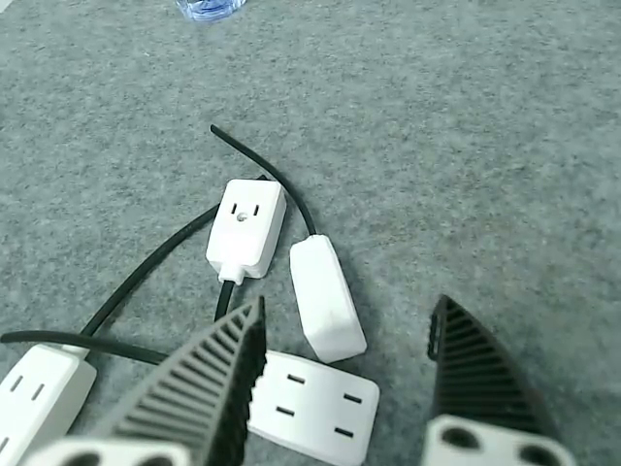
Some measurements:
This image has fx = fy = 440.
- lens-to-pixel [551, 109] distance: 10.5 in
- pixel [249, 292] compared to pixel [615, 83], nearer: pixel [249, 292]
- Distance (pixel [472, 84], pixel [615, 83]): 3.4 in
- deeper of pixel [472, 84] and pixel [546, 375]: pixel [472, 84]
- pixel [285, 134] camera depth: 11.0 in
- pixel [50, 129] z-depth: 12.4 in
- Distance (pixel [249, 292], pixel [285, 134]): 4.5 in
